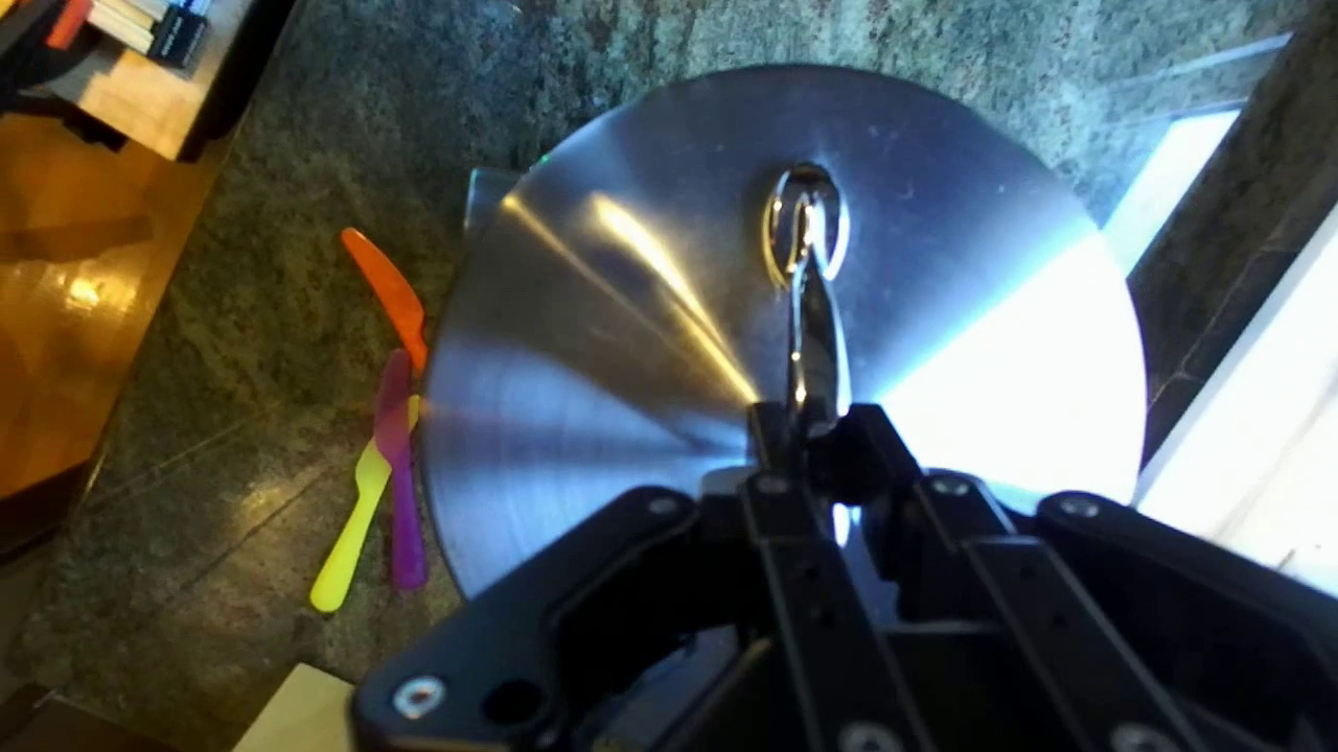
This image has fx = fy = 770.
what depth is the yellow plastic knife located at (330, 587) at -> Looks like 0.547 m.
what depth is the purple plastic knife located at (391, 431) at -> About 0.525 m.
